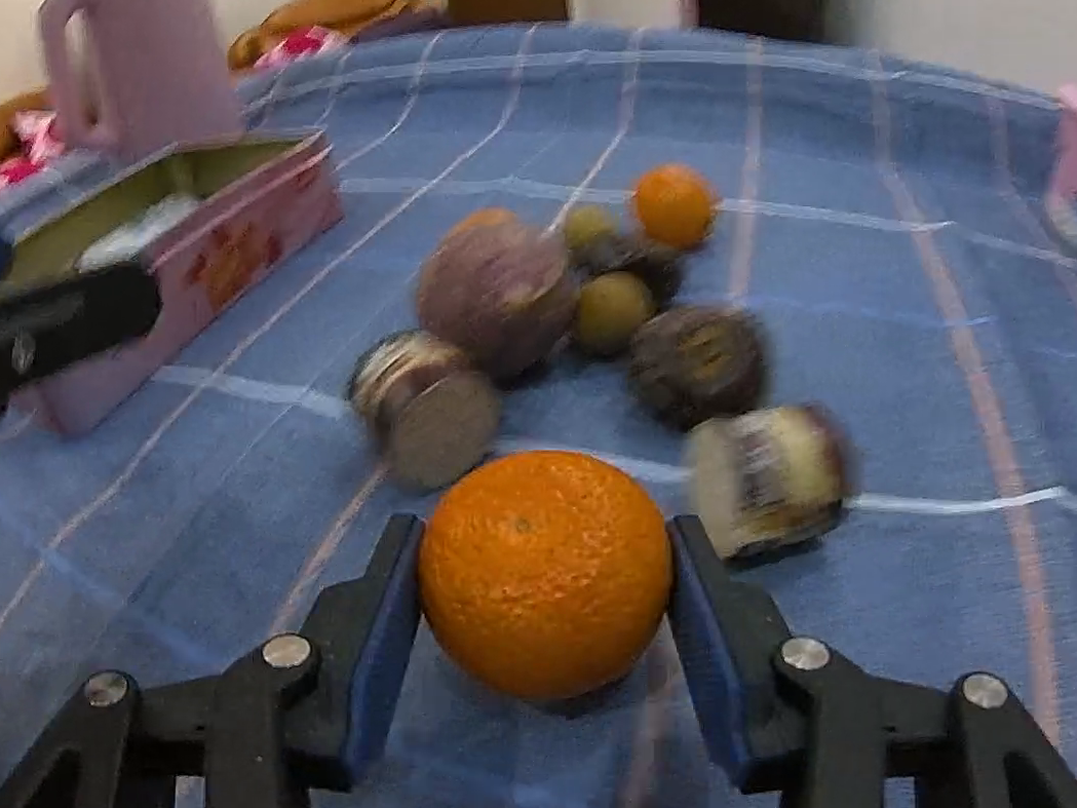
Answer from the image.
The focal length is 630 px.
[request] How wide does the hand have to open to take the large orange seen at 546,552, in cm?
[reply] About 4.3 cm across.
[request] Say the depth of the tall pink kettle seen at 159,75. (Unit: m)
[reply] About 0.434 m.
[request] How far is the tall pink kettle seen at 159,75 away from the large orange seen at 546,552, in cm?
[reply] That's roughly 55.2 cm.
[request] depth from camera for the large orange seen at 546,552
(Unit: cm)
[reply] About 9.7 cm from the camera.
